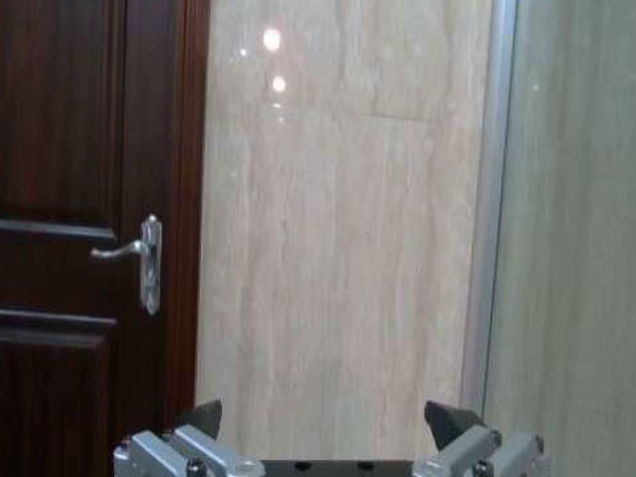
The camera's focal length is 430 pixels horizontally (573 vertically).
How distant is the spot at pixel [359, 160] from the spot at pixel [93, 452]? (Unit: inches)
approx 28.5 inches
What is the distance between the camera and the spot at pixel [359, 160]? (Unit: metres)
Its depth is about 0.810 metres.
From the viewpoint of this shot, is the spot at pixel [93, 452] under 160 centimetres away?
Yes
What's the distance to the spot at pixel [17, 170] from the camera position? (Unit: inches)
Estimated at 33.4 inches.
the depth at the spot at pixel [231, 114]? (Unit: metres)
I'd say 0.788 metres.
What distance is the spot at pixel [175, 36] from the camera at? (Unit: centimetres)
Maybe 76.8 centimetres.
